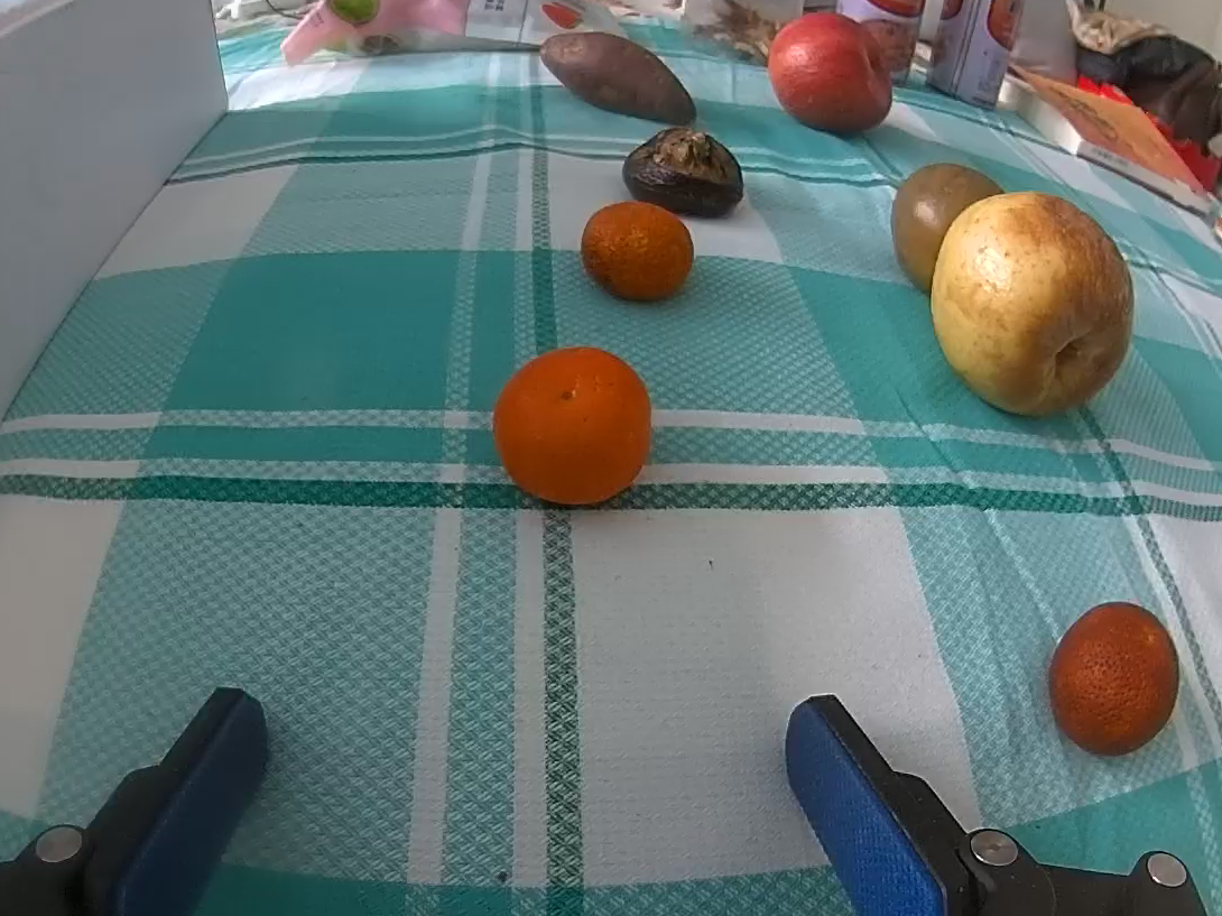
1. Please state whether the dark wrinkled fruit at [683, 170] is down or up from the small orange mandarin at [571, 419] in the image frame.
up
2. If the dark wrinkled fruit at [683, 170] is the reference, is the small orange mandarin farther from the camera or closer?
closer
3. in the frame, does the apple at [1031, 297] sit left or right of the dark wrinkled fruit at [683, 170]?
right
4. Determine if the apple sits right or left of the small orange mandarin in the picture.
right
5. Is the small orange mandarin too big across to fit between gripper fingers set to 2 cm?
yes
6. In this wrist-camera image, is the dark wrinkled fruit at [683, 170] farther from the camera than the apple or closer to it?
farther
